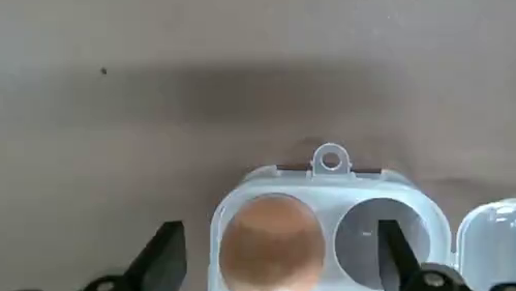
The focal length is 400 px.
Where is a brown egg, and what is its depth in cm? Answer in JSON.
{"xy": [275, 238], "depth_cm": 15.6}
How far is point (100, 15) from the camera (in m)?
0.20
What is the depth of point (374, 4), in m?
0.20
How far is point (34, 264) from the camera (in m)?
0.21
